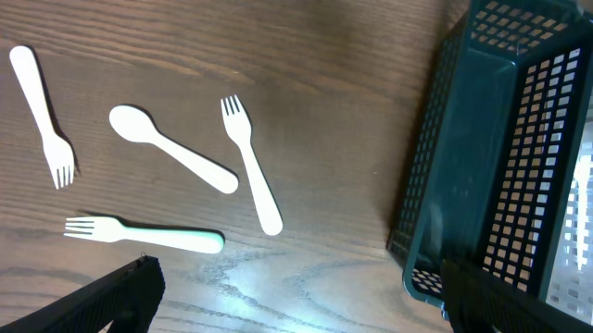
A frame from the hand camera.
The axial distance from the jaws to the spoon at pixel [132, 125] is 24 cm.
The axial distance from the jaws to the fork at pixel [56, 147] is 22 cm.
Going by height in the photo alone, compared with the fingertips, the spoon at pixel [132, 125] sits higher.
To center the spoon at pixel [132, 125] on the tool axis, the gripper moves 18 cm to the left and 3 cm down.
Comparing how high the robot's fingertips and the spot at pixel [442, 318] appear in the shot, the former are higher.
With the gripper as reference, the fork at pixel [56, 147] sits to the left.
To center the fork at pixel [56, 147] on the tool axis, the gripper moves 26 cm to the left and 5 cm down.
